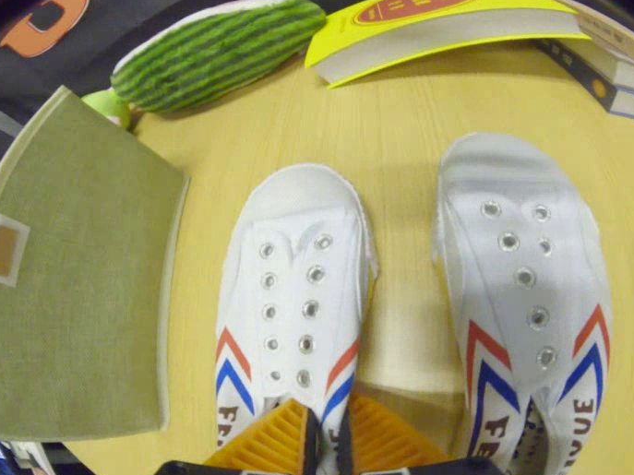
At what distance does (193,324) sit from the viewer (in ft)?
0.637

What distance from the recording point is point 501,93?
0.183m

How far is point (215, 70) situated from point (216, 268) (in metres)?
0.248

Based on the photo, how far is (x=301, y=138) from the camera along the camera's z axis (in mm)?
227

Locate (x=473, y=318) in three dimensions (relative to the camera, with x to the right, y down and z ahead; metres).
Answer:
(0.063, 0.036, 0.103)

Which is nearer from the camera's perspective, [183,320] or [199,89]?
[183,320]

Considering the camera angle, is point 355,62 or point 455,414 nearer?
point 455,414

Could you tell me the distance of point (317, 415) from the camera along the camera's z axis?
0.106 m

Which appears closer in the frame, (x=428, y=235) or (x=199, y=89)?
(x=428, y=235)

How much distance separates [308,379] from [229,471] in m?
0.067

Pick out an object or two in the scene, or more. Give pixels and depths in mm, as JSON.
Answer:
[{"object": "green cloth storage box", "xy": [70, 277], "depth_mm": 142}]

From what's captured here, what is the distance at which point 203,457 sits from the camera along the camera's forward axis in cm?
14.9

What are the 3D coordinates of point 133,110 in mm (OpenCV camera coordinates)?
(-321, -271, 402)

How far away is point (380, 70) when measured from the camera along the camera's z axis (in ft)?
0.792

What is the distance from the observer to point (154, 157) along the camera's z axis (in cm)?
22.7

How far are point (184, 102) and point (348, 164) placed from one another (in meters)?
0.253

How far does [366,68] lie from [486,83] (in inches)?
4.26

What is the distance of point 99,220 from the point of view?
0.563ft
